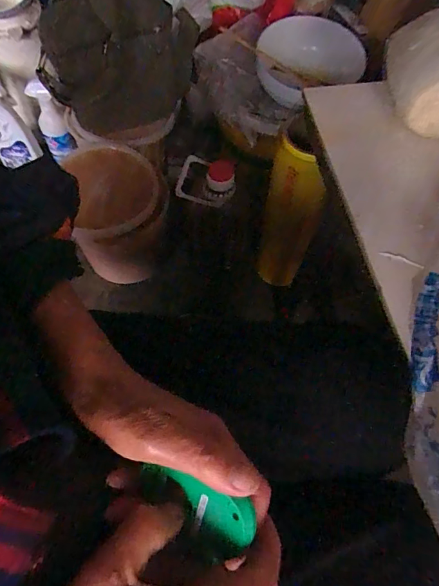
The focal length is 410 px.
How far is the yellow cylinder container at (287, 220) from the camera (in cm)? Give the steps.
Opposite edges: (303, 151), (278, 287)
Real size: about 22.9 cm
Size in the image = sqrt((303 - 278)^2 + (287 - 151)^2) = 138 px
Distance = focal length * real size / size in the image = 410 * 22.9 / 138 = 68.0 cm
